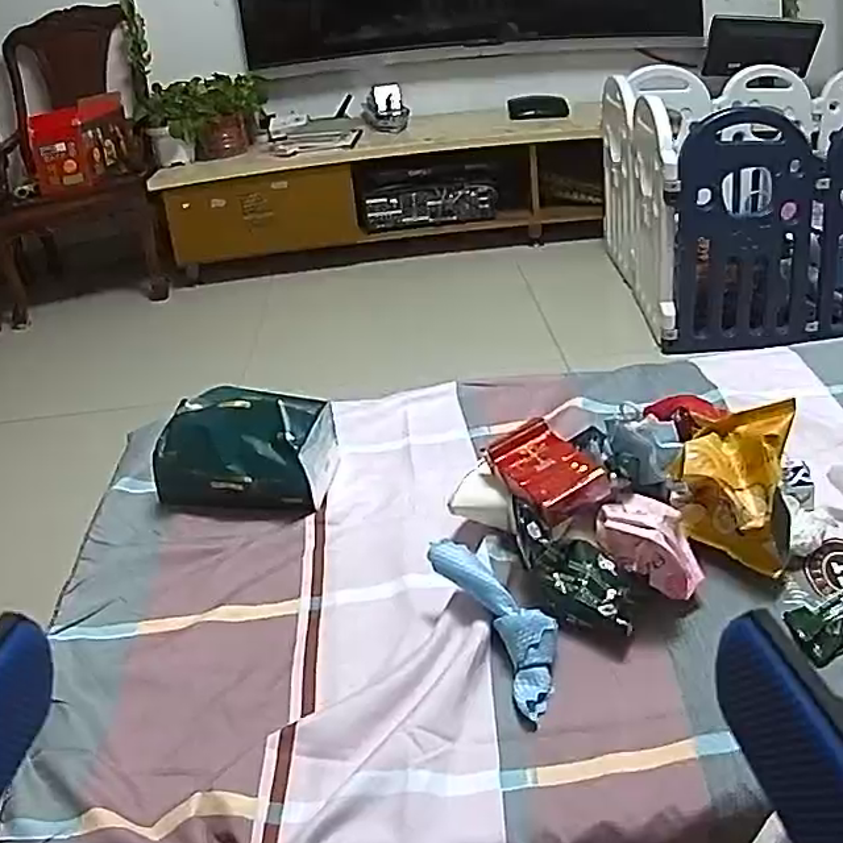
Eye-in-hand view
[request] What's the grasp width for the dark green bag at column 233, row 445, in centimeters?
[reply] Close to 10.7 cm.
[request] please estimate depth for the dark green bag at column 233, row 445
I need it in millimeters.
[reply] Depth: 716 mm.
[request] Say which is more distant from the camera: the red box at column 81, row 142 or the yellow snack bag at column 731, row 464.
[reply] The red box is the farther one.
